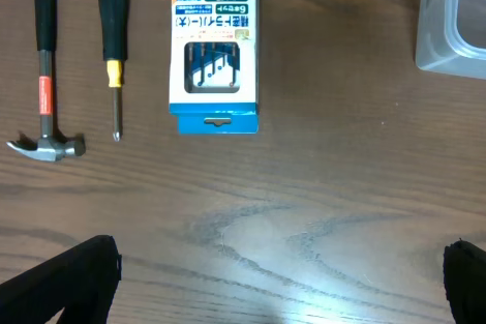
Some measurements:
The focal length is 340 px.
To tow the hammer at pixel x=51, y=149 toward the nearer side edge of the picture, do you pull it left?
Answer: Yes
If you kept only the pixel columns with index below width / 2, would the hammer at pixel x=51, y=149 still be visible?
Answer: Yes
